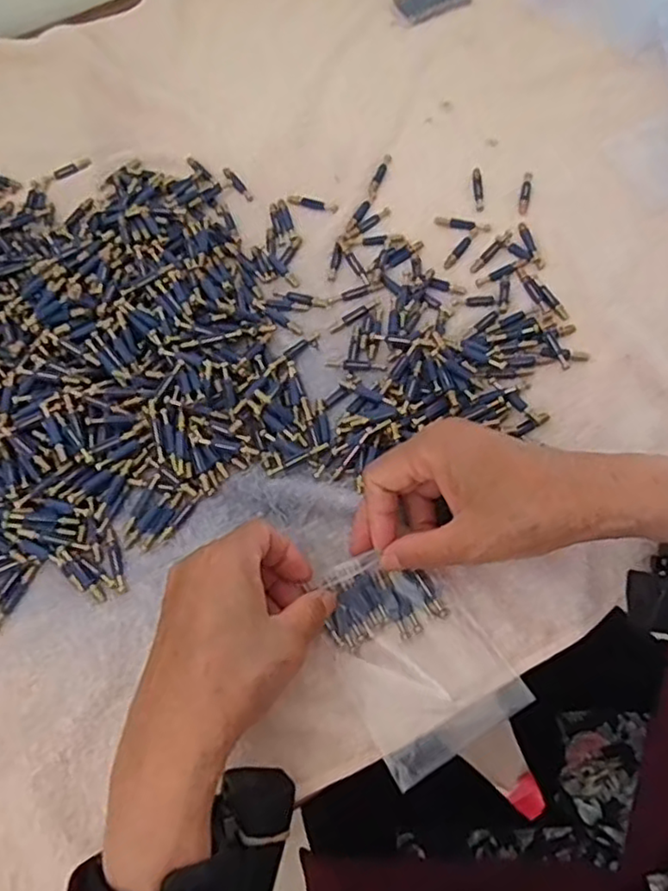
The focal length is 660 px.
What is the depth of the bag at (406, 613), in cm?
34.8
